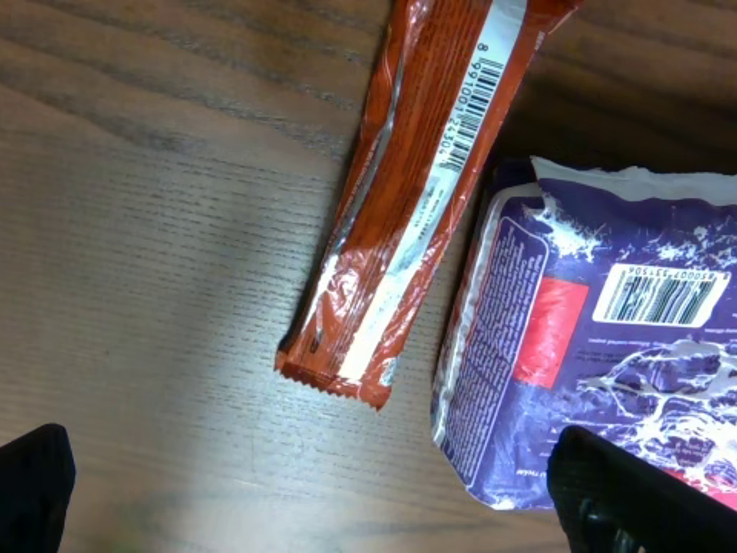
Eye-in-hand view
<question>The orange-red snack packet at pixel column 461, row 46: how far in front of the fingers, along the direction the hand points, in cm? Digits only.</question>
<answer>7.9</answer>
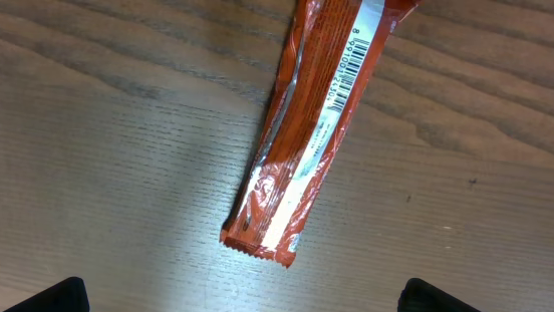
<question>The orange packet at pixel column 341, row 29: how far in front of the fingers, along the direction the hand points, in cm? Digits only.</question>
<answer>7.6</answer>
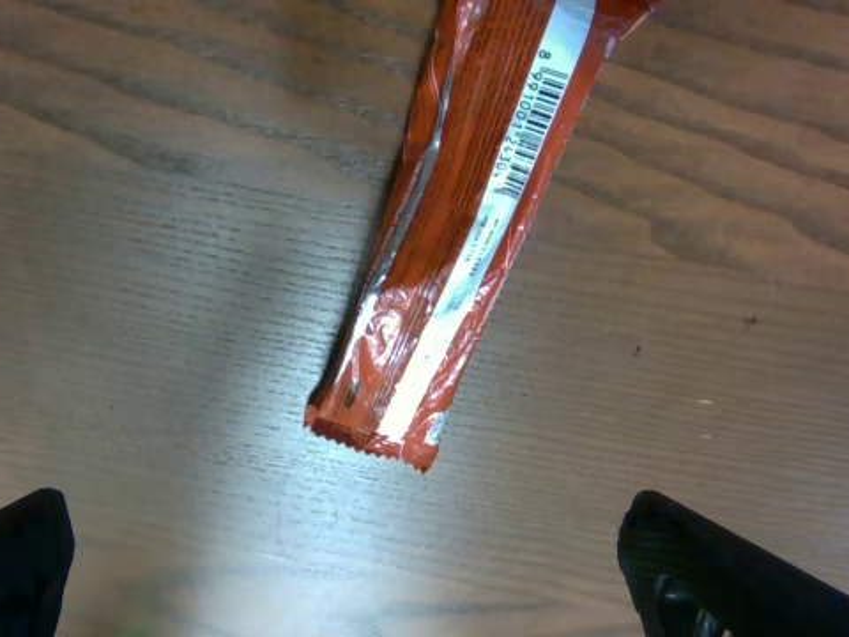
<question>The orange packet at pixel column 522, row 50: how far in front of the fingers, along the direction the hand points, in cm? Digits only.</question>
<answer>7.6</answer>
